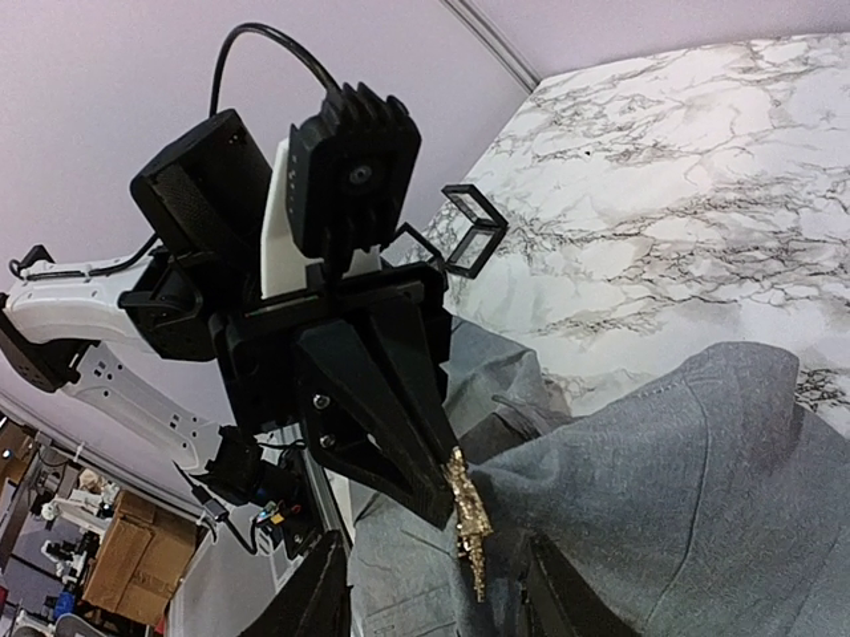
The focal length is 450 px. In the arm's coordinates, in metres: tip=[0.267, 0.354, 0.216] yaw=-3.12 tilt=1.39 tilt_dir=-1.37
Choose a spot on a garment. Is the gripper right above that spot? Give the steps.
Garment: at (712, 538)
Going straight down, the gripper lands at: (479, 564)
Error right in the image: about 0.039 m
Error up in the image: about 0.010 m
Image right, in the arm's axes = (cos(yaw), sin(yaw)) = (cos(-3.12), sin(-3.12)) = (-1.000, -0.022)
Image up, in the arm's axes = (-sin(yaw), cos(yaw)) = (0.022, -1.000)
Move = error right * image right + error up * image up = 0.039 * (-1.000, -0.022) + 0.010 * (0.022, -1.000) = (-0.039, -0.011) m
Target = tip + move = (0.267, 0.354) + (-0.039, -0.011) = (0.228, 0.343) m
Length of the move = sqrt((-0.039)^2 + (-0.011)^2) = 0.041 m
Lined up (within 0.02 m)? 0.041 >= 0.02, so no
